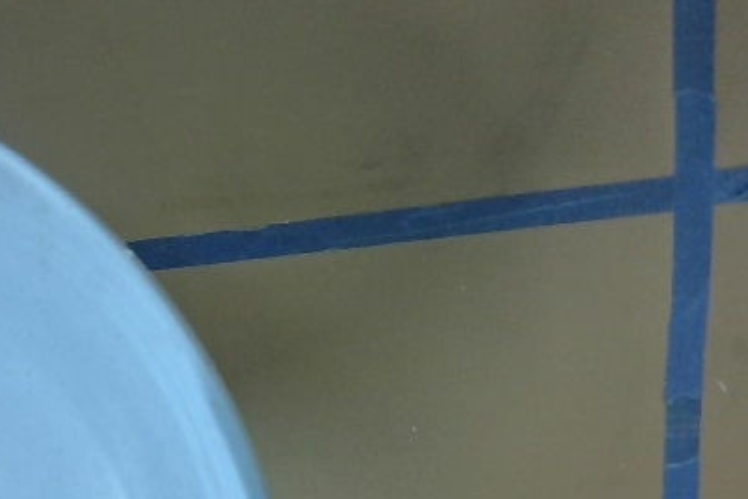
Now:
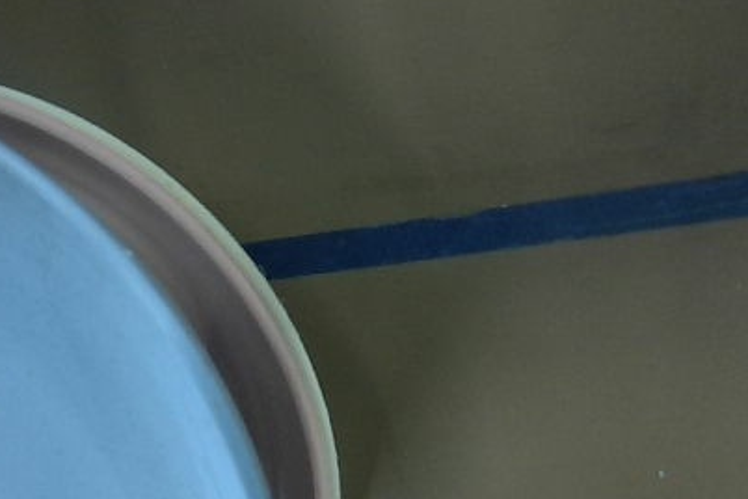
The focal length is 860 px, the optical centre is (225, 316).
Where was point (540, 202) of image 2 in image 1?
[313, 219]
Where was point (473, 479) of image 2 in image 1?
[272, 433]
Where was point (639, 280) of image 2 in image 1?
[390, 281]
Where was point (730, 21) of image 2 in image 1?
[449, 85]
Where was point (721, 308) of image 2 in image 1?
[452, 303]
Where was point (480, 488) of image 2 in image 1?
[278, 440]
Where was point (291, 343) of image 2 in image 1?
hidden
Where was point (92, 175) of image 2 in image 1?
out of view
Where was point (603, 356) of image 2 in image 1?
[366, 339]
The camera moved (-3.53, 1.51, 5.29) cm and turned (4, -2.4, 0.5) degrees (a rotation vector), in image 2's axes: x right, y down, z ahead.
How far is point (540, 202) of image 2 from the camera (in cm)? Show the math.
Match in image 1: (313, 219)
Lens distortion: small
Without the rotation = (313, 219) rotated by (-4, 2.4, -0.5) degrees = (348, 278)
Shift in x = 348 - 540 = -192 px
Pixels from centre = 348 - 225 = 123 px
Depth = (focal length * move right - pixels from centre * move ahead) / shift = (860 * (-3.53) - 123 * 5.29) / (-192) = (-3035.8 - 650.67) / (-192) = -3686.47 / (-192) = 19.2 cm
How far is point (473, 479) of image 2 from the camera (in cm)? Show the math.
Match in image 1: (272, 433)
Lens distortion: small
Without the rotation = (272, 433) rotated by (-4, 2.4, -0.5) degrees = (310, 495)
Shift in x = 310 - 473 = -163 px
Pixels from centre = 310 - 225 = 85 px
Depth = (focal length * move right - pixels from centre * move ahead) / shift = (860 * (-3.53) - 85 * 5.29) / (-163) = (-3035.8 - 449.65) / (-163) = -3485.45 / (-163) = 21.4 cm
